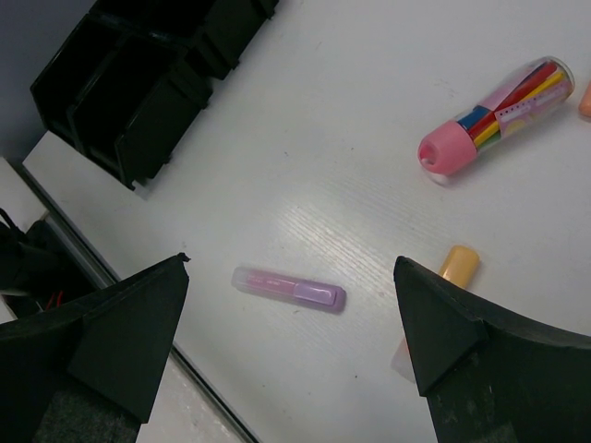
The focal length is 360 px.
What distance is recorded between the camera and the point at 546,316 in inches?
10.96

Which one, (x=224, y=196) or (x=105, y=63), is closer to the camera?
(x=224, y=196)

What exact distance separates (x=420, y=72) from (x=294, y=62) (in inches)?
6.33

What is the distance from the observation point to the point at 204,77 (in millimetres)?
495

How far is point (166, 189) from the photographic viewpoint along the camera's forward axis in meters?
0.47

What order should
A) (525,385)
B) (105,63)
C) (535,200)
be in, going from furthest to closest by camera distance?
(105,63) > (535,200) > (525,385)

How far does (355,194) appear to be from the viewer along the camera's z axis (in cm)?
36.9

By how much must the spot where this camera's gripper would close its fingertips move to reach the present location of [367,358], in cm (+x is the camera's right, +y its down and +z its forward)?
(6.1, 10.2, 16.5)

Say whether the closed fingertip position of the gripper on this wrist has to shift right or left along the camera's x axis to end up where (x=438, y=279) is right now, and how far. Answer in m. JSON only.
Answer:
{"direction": "right", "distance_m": 0.049}

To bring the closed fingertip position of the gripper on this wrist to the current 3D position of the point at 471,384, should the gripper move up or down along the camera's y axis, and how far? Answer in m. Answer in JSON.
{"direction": "down", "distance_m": 0.019}

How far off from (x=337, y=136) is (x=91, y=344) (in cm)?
35.0

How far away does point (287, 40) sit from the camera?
0.48 metres

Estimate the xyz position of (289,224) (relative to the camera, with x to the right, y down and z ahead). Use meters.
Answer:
(-0.015, 0.006, 0.385)

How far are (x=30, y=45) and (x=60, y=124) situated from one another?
0.17 metres

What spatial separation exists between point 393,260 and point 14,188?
602 mm

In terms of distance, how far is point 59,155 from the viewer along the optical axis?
0.57 meters

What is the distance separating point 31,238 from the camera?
50.8 centimetres

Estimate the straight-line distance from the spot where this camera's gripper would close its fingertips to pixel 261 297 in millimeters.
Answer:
231

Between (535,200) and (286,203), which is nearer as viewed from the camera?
(535,200)

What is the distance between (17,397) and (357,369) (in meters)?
0.29

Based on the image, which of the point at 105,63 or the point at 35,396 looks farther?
the point at 105,63

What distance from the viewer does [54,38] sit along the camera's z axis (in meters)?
0.59

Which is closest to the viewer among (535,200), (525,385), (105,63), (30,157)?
(525,385)

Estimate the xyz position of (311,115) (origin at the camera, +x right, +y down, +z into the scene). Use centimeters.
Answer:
(0.9, -12.0, 42.2)

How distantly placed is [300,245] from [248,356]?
4.74 inches

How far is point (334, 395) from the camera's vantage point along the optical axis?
0.31 meters

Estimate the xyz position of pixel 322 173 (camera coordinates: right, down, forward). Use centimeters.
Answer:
(2.0, -4.8, 39.1)
